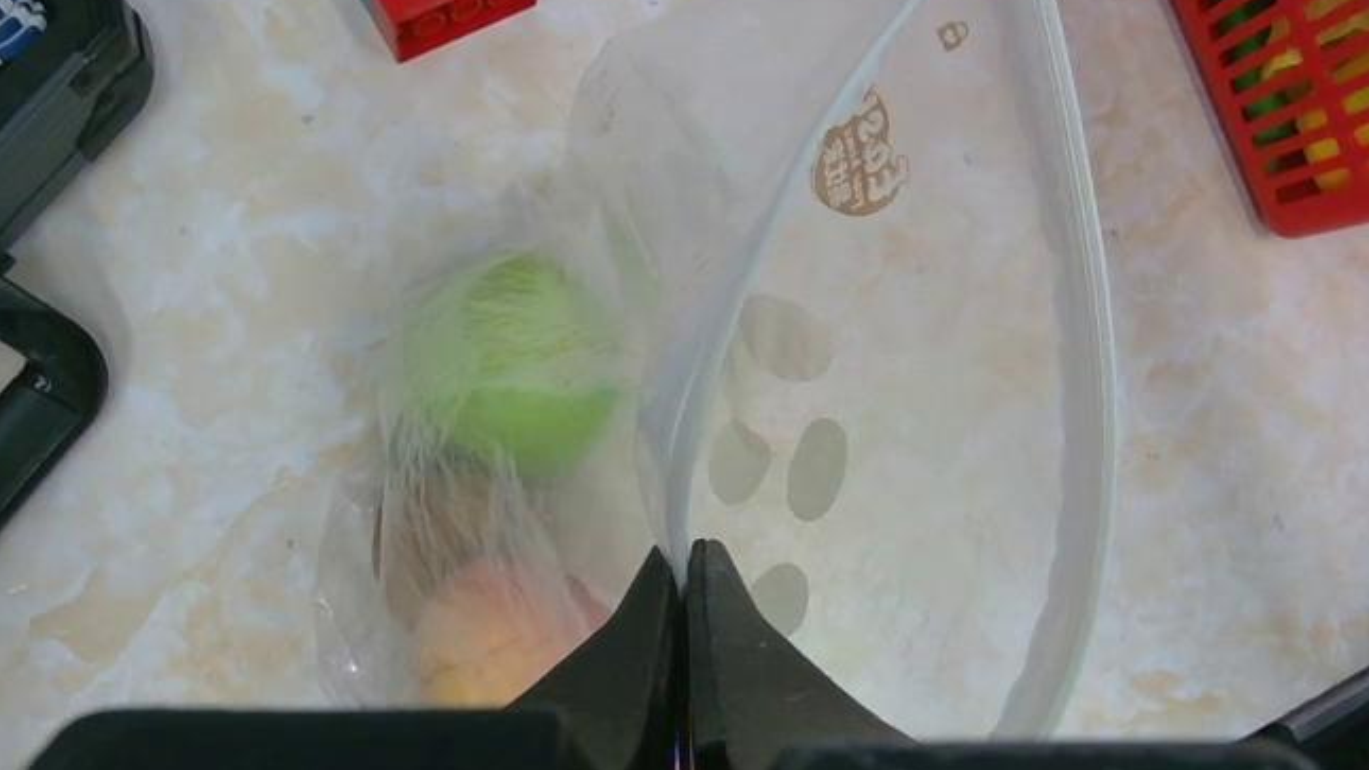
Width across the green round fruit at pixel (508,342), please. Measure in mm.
Somewhere near 81 millimetres.
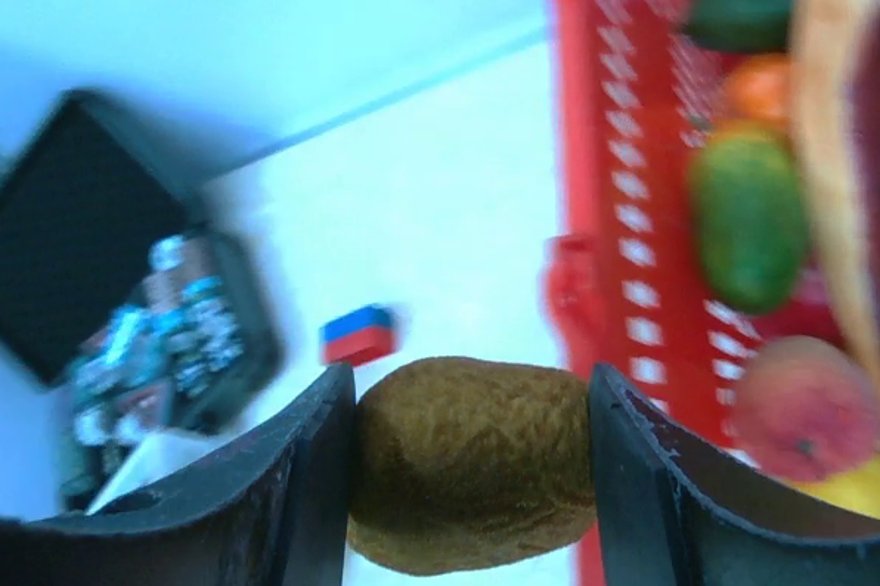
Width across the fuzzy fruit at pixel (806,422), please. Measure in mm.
Somewhere near 59 millimetres.
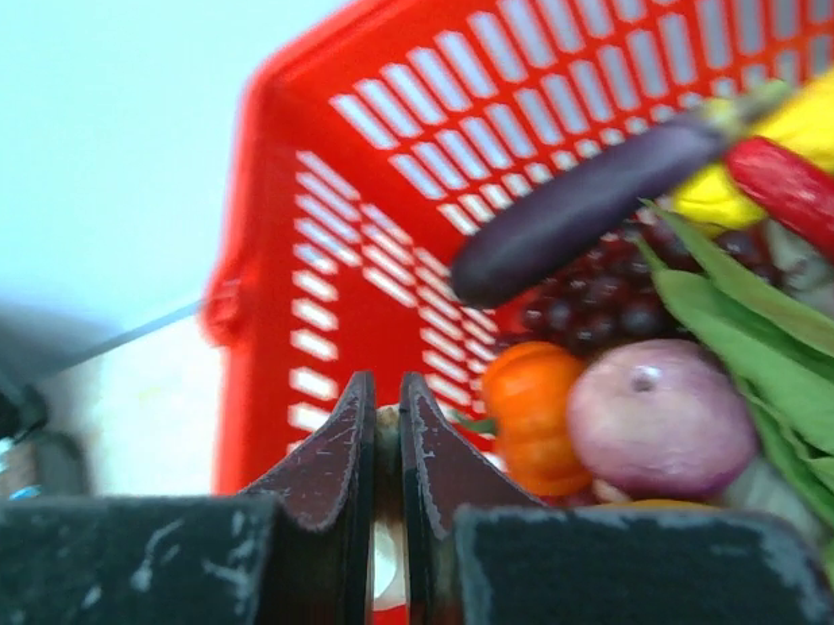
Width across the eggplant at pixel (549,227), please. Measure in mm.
Somewhere near 37 millimetres.
